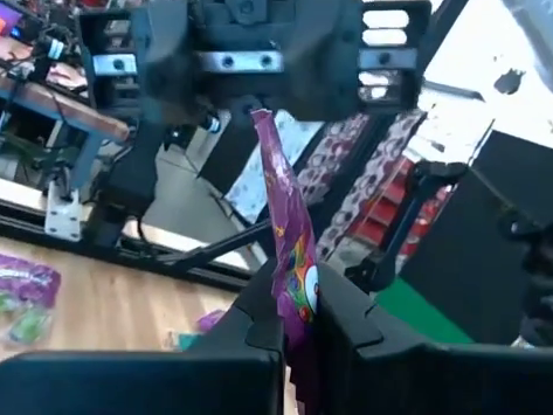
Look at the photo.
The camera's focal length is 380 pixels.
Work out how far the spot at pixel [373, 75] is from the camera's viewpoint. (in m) ~0.2 m
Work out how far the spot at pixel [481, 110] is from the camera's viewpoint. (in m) ~3.6 m
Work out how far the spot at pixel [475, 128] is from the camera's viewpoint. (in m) ~3.6 m
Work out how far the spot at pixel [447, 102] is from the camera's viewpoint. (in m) ~3.6 m
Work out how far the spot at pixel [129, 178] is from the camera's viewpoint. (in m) ~0.5 m
